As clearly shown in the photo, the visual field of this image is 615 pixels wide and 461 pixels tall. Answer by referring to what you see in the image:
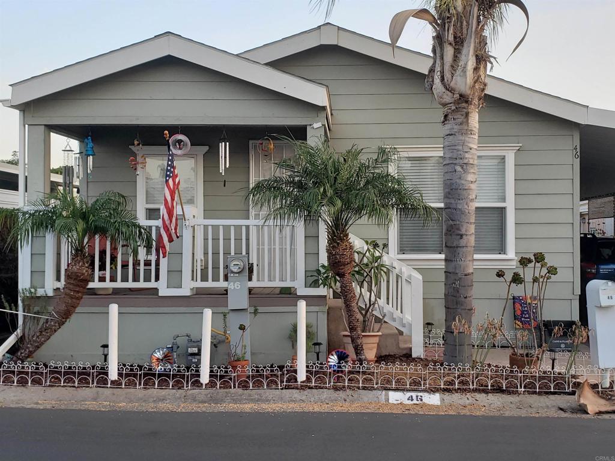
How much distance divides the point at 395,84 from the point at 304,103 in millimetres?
2290

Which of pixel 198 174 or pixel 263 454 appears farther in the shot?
pixel 198 174

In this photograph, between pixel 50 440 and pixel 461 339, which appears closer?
pixel 50 440

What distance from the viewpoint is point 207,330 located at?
5.49m

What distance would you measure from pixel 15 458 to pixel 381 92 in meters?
6.69

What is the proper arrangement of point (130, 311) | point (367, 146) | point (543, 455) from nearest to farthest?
1. point (543, 455)
2. point (130, 311)
3. point (367, 146)

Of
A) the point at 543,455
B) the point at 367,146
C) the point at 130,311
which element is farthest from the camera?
the point at 367,146

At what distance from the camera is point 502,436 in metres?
4.29

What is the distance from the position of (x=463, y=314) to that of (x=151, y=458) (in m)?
3.40

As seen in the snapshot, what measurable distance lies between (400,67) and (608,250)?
6620 mm

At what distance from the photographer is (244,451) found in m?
3.98

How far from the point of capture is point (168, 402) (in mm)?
5168

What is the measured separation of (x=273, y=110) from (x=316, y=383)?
11.0 ft

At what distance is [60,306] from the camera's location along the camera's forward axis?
5930 mm

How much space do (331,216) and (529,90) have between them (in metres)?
4.23

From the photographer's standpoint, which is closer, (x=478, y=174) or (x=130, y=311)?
(x=130, y=311)

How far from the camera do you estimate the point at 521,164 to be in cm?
799

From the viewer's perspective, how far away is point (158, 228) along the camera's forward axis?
6609 millimetres

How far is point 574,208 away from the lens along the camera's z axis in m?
7.91

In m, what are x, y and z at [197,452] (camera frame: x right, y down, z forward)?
(-0.84, 1.70, 3.97)

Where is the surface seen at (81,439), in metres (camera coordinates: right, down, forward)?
(-1.83, 1.70, 4.21)

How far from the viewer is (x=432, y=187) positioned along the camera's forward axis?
8.03m

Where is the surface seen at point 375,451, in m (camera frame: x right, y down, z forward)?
(0.52, 1.69, 3.97)
